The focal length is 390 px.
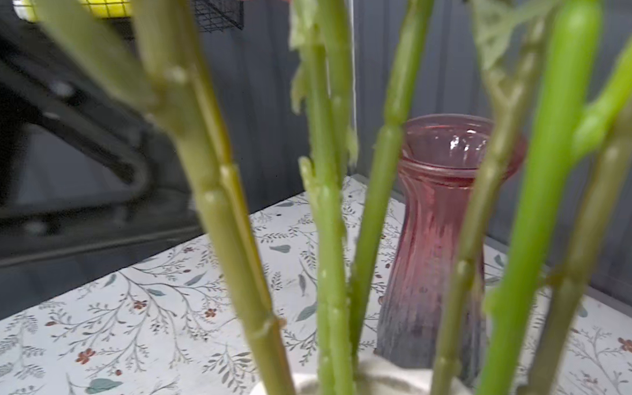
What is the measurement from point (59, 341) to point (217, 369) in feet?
0.617

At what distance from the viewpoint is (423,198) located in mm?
258

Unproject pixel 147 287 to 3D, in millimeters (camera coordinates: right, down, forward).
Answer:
(-209, 108, 507)

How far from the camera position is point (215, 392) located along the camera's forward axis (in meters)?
0.363

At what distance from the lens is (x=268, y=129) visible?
68.7 centimetres

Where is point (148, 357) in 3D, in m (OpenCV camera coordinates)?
(-0.171, 0.157, 0.410)

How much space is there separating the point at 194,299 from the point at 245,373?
13.5 centimetres

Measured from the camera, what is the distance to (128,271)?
21.35 inches

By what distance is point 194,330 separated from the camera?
435 millimetres

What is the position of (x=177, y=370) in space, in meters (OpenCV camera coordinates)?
(-0.137, 0.163, 0.390)

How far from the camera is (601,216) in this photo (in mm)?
47

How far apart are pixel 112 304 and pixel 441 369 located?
50.4 cm

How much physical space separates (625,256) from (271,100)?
54.7 centimetres

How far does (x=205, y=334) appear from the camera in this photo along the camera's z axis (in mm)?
429

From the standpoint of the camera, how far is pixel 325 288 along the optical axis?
7.0 cm

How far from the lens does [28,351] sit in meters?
0.434
